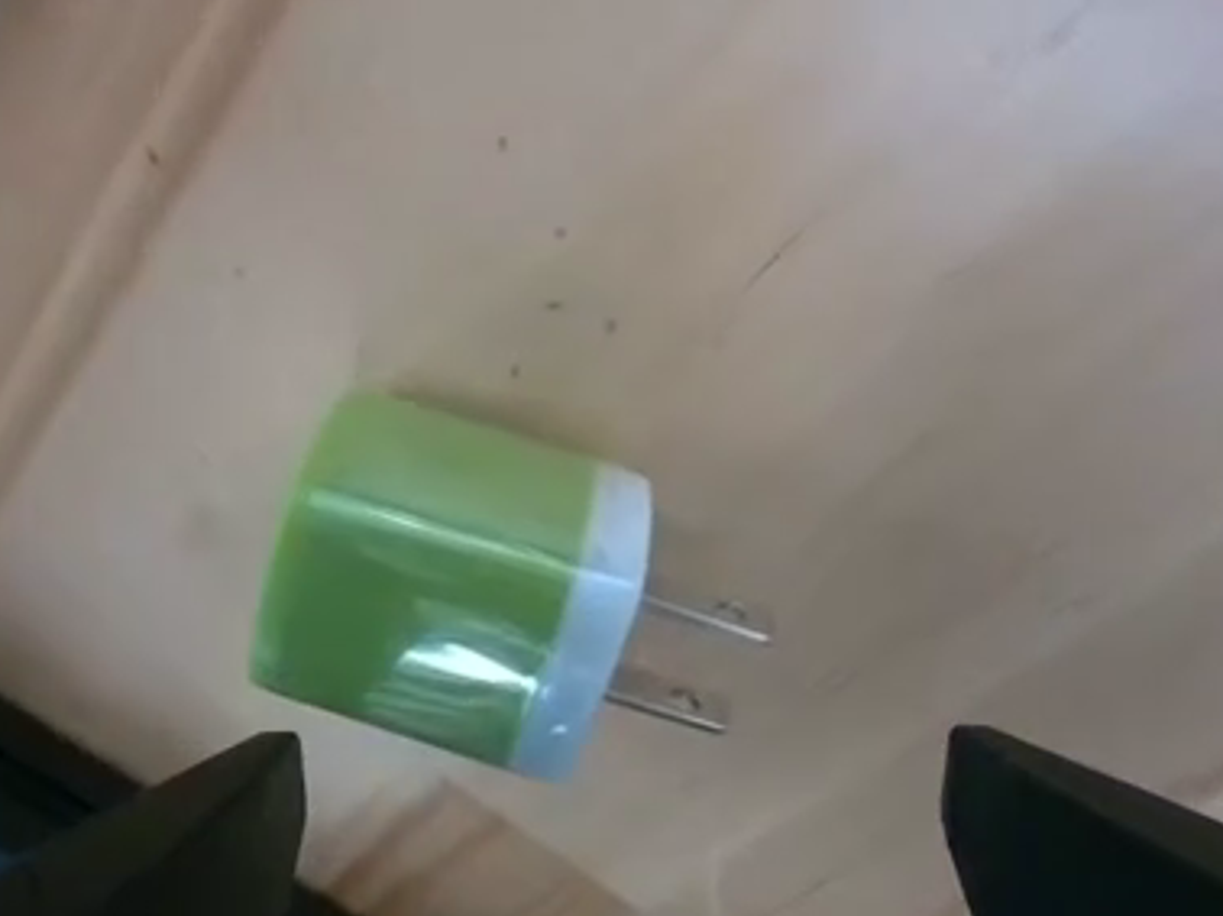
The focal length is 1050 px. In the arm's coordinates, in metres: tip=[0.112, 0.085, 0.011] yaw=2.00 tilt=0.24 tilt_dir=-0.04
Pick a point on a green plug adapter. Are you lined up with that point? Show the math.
Green plug adapter: pixel (461, 590)
Going straight down, the gripper lands at: (634, 635)
Gap right in the image ≈ -0.016 m
Gap up in the image ≈ 0.023 m
Image right, in the arm's axes = (cos(yaw), sin(yaw)) = (cos(2.00), sin(2.00)) = (-0.416, 0.909)
Image up, in the arm's axes = (-sin(yaw), cos(yaw)) = (-0.909, -0.416)
Move = gap right × image right + gap up × image up = -0.016 × (-0.416, 0.909) + 0.023 × (-0.909, -0.416) = (-0.014, -0.024) m
New position = tip + move = (0.112, 0.085) + (-0.014, -0.024) = (0.098, 0.061) m
Length of the move = √((-0.014)² + (-0.024)²) = 0.028 m
Lined up (within 0.02 m)? 0.028 ≥ 0.02, so no
